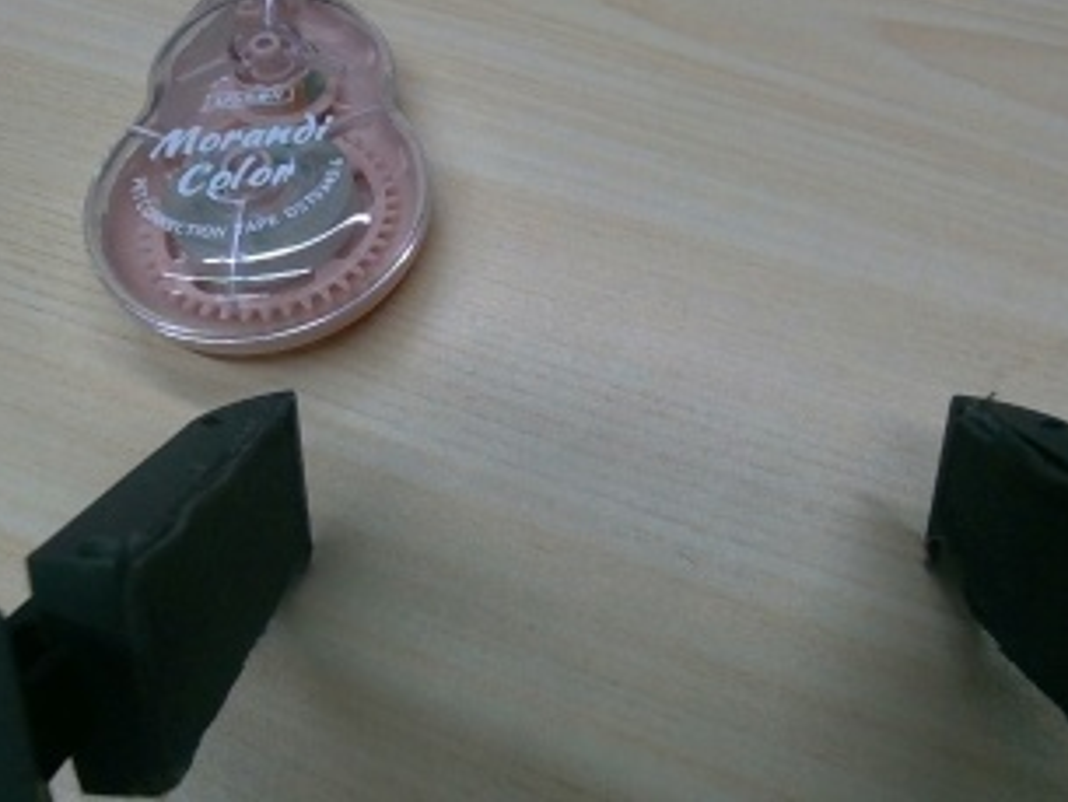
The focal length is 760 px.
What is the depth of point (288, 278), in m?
0.11
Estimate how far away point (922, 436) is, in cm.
11.0
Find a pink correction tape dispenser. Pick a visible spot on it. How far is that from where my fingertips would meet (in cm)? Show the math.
Where the fingertips would meet: at (612, 425), depth ≈ 11.2 cm
Pink correction tape dispenser: at (257, 215), depth ≈ 10.9 cm
Ahead = object depth - fingertip depth = 10.9 - 11.2 = -0.3 cm
Right of the fingertips ≈ -5.1 cm
Down from the fingertips ≈ -3.0 cm
Distance = sqrt(ahead^2 + right^2 + down^2) = sqrt((-0.3)^2 + (-5.1)^2 + (-3.0)^2) = 5.9 cm
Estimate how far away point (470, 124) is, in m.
0.14
